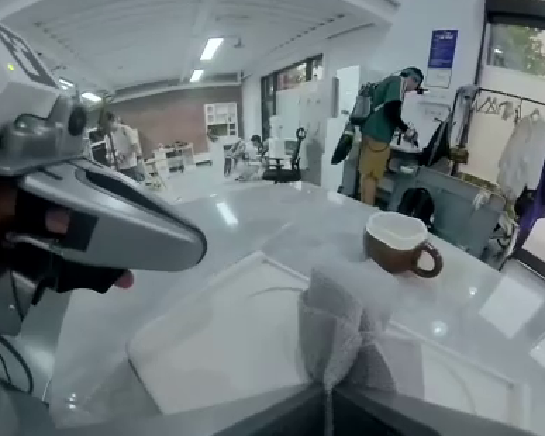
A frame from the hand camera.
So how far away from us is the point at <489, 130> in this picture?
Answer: 145.0 cm
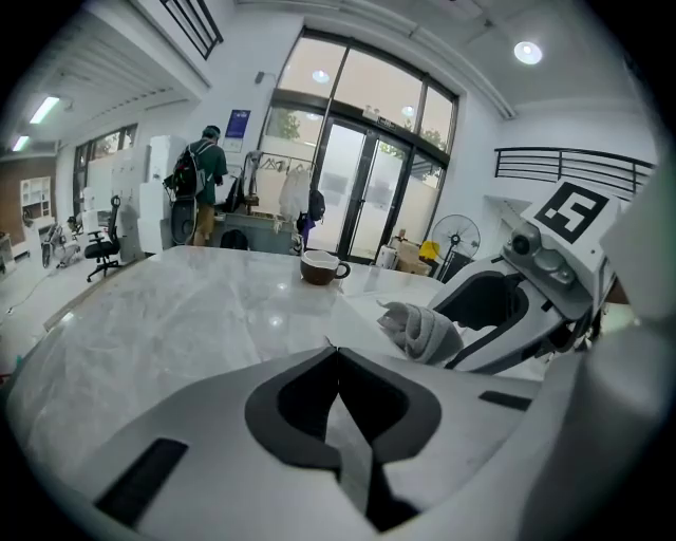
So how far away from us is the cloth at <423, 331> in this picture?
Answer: 11.0 cm
